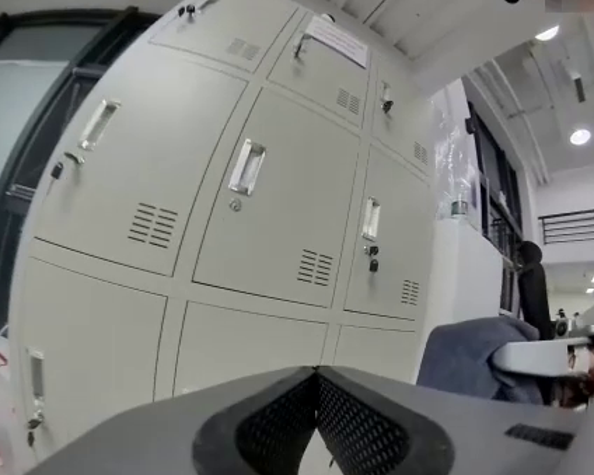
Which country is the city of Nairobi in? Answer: Kenya
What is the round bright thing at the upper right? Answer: A ceiling light
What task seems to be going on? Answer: Possibly opening or closing a locker
Relative to the camera, is the spot at pixel (460, 87) nearer than the doors @ (243, 208)? Answer: No.
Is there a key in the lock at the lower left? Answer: Yes, there is
